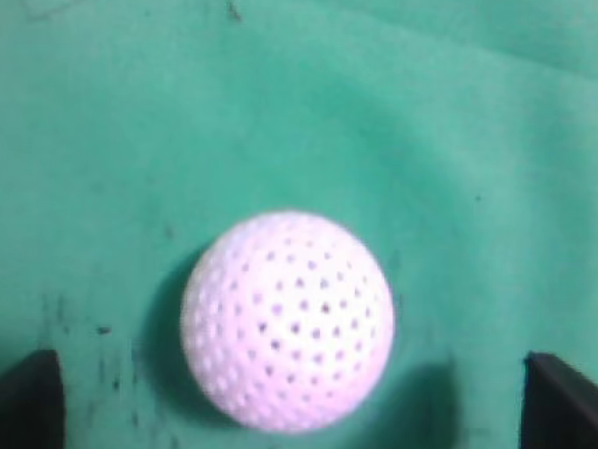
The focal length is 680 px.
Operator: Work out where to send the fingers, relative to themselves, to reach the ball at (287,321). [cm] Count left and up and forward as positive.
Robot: (0.0, 0.6, -0.1)
